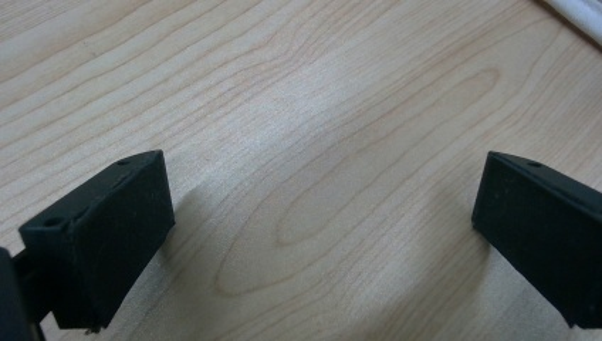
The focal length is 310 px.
Q1. Check whether the distance from the camera to the spot at pixel x=97, y=50 is below 9 inches. Return a boolean.
A1. True

Q2. Check whether the distance from the camera to the spot at pixel x=253, y=259 is below 1.7 inches. Return a boolean.
A2. False

Q3. Check whether the distance from the camera to the spot at pixel x=138, y=255 is below 1.2 inches. Return a boolean.
A3. False

